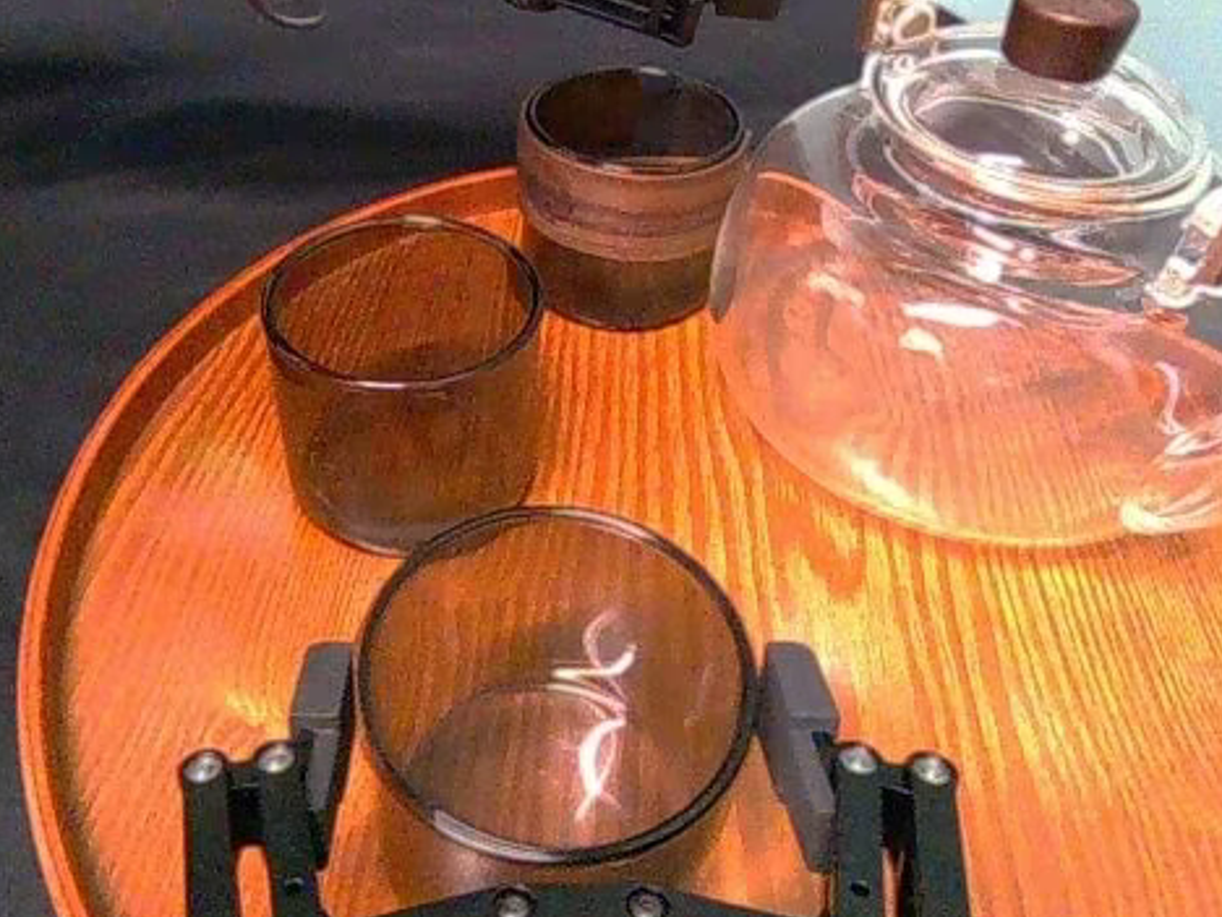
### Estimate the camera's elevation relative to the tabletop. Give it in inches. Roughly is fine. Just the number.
8

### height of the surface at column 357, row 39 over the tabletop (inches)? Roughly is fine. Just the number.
0

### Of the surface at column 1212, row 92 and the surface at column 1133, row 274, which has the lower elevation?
surface at column 1212, row 92

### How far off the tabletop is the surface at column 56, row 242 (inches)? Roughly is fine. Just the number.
0

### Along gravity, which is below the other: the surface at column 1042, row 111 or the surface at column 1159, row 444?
surface at column 1159, row 444

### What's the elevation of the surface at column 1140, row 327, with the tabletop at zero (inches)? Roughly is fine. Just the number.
3

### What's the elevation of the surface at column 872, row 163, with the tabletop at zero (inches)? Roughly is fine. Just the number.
3

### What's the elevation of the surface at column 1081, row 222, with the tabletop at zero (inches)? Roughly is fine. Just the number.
4

